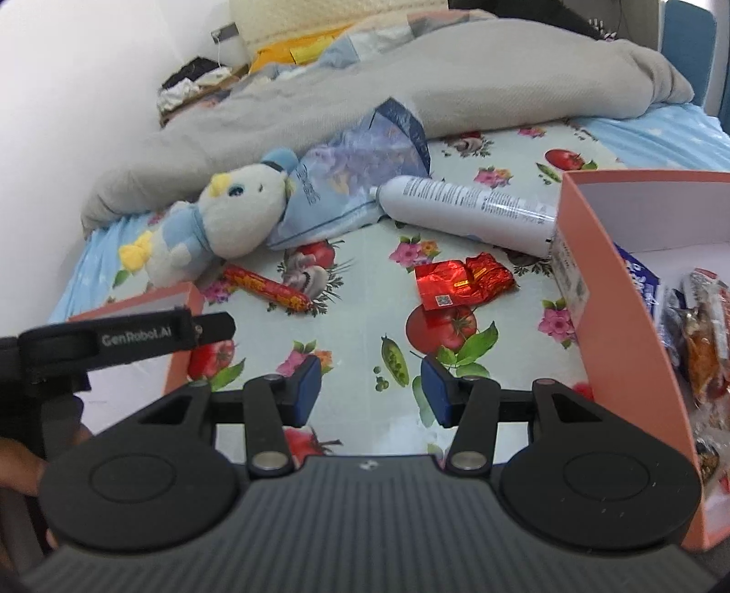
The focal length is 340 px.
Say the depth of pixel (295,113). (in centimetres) Around 60.4 centimetres
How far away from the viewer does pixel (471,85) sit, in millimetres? Around 517 millimetres
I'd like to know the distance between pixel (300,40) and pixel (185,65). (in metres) Around 0.863 metres
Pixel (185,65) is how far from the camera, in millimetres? Around 1595 millimetres
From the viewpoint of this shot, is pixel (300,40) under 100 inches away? Yes
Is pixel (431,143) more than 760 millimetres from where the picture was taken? No
